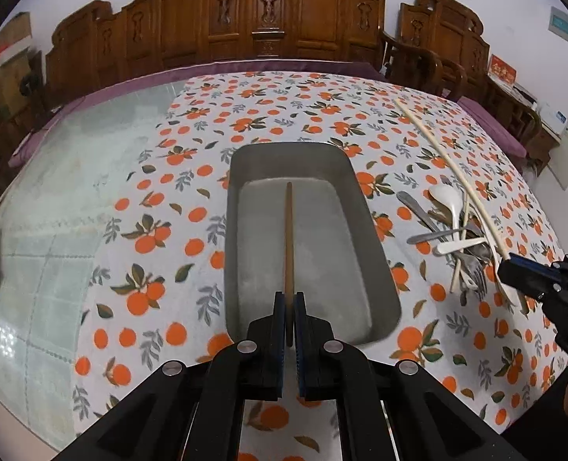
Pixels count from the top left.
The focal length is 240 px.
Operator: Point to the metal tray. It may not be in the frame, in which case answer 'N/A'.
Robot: column 357, row 231
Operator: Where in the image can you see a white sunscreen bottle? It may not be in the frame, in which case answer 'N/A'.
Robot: N/A
